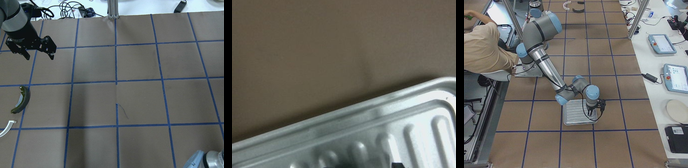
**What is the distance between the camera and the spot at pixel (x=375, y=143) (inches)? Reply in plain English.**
It's roughly 6.2in from the lens.

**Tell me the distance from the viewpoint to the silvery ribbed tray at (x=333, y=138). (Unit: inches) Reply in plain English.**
Looks like 6.1in.

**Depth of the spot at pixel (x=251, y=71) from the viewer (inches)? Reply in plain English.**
It's about 6.1in away.

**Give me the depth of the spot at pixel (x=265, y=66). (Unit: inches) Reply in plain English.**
The spot at pixel (x=265, y=66) sits about 6.1in away.

